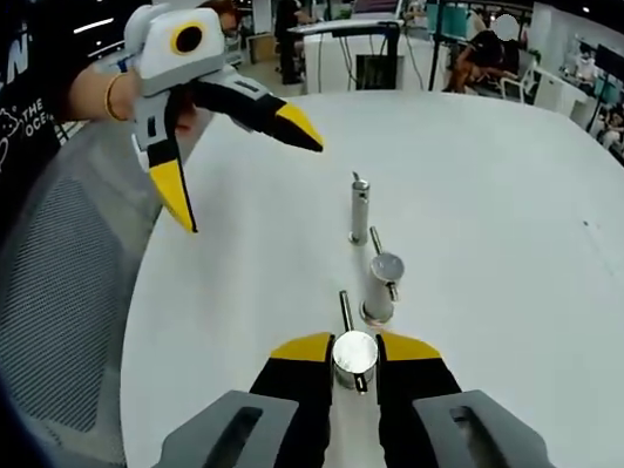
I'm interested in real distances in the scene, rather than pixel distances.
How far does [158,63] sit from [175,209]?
11.4 centimetres

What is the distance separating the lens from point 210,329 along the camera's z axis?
0.18 meters

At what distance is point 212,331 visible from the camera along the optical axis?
0.602ft

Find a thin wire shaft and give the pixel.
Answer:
(346, 307)

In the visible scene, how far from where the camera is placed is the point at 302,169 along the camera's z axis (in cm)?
31.0

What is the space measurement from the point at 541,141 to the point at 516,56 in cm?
200.2

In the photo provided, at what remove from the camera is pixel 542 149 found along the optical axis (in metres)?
0.32

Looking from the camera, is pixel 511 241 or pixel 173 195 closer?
pixel 173 195

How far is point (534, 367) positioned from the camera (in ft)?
0.39

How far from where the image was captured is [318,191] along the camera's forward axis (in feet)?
0.91

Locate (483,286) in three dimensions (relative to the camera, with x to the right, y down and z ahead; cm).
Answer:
(14.8, 4.9, 17.7)

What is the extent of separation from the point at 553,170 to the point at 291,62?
3.55m

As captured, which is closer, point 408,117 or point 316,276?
point 316,276

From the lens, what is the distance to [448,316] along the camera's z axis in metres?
0.17

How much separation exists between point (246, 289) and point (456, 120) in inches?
18.36

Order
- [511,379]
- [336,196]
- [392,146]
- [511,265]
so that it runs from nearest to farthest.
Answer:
[511,379] → [511,265] → [336,196] → [392,146]

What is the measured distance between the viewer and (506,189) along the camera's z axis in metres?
0.25

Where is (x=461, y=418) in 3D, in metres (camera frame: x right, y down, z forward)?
(0.036, 0.049, 0.042)
